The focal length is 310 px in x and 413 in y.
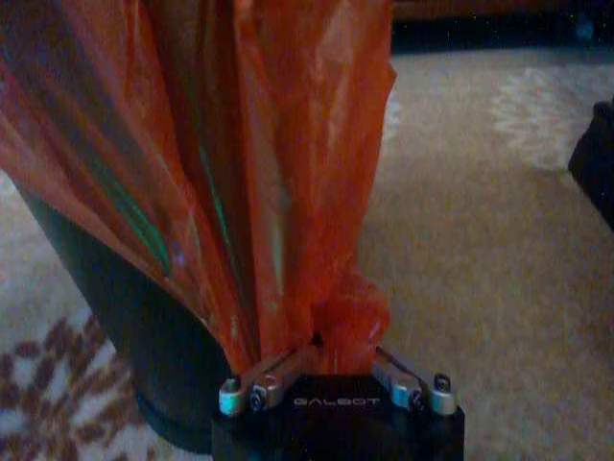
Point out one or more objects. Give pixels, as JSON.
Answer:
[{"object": "black trash bin", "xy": [115, 318]}]

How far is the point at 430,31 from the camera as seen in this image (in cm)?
86.8

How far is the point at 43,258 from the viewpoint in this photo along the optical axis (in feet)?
1.37

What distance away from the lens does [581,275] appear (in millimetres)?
333

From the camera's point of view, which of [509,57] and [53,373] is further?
[509,57]

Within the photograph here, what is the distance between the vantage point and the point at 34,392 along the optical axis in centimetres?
30.0

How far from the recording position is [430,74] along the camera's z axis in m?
0.69

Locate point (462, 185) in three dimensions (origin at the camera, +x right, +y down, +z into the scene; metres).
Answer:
(0.218, -0.054, 0.444)

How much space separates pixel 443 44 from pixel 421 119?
0.33 meters

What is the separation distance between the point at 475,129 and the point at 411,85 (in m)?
0.18

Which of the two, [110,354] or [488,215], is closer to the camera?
[110,354]

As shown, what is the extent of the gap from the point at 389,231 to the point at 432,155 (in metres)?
0.16

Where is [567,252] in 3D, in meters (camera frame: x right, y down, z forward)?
(0.295, 0.014, 0.354)

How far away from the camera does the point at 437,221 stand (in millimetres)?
404

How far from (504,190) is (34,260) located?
64.4 cm

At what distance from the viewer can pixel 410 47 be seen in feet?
2.61

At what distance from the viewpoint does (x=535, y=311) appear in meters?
0.31
